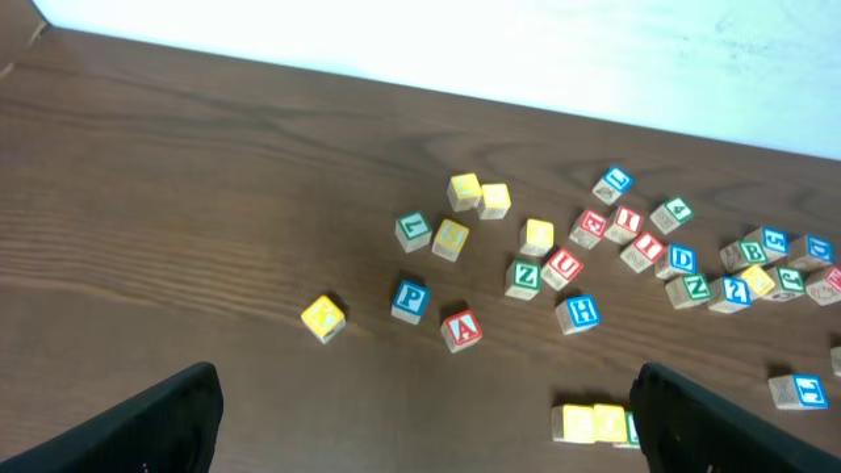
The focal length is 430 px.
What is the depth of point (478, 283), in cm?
47.2
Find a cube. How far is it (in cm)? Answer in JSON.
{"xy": [410, 301], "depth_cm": 42.3}
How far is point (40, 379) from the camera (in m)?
0.38
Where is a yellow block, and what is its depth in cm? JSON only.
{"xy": [609, 414], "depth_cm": 39.5}
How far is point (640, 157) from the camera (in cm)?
58.1
